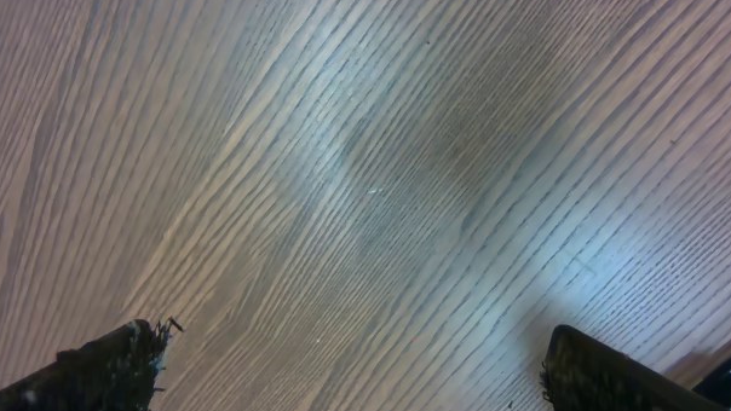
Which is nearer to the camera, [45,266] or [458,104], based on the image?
[458,104]

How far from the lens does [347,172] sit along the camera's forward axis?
0.265 meters

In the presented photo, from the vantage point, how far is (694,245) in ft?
0.830

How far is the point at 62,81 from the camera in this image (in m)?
0.271

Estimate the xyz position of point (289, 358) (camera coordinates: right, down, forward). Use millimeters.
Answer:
(-60, 121, 311)

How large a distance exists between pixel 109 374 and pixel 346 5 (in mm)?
229

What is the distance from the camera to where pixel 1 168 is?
295 millimetres

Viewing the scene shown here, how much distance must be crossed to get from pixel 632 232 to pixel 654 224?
0.044 ft

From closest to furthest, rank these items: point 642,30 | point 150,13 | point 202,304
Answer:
point 642,30 → point 150,13 → point 202,304

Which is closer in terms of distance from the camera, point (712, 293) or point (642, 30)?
point (642, 30)

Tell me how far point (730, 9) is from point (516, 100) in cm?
11.9

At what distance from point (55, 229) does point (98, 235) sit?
3.8 cm

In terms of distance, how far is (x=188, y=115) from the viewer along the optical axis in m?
0.267

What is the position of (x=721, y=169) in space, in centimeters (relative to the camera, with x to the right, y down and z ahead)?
(21.6, -2.2, 23.9)

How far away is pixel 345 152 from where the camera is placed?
26.2 centimetres

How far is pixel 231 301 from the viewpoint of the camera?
0.303 metres

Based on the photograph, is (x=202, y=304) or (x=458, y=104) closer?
(x=458, y=104)

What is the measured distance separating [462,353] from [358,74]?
21.2cm

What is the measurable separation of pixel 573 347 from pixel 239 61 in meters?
0.246

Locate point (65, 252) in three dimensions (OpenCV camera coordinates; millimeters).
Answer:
(-241, 37, 309)

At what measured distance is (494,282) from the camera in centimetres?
27.4

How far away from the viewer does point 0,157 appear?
0.293m

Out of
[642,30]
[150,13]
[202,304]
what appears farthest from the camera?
[202,304]
